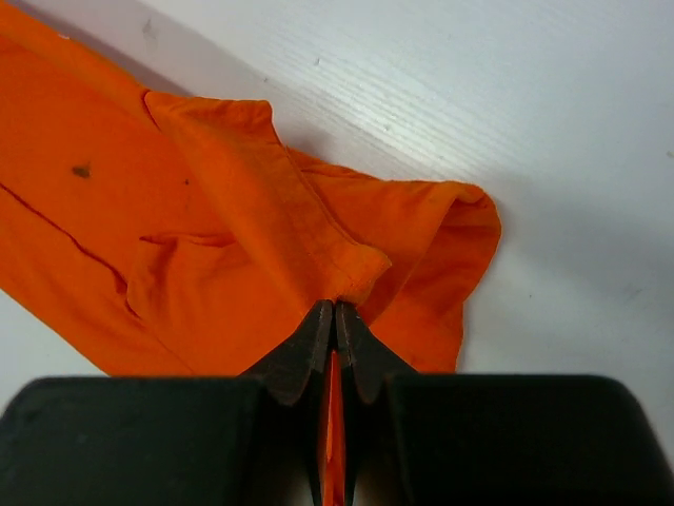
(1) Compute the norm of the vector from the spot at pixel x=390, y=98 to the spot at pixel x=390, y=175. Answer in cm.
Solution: 4.8 centimeters
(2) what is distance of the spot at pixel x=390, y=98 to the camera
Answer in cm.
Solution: 25.9 centimeters
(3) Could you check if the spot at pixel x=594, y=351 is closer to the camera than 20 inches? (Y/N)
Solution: Y
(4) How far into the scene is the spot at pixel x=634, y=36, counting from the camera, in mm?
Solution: 214 millimeters
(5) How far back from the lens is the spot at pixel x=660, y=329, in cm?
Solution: 22.8 centimeters
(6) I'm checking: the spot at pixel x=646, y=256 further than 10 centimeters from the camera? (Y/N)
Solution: Y
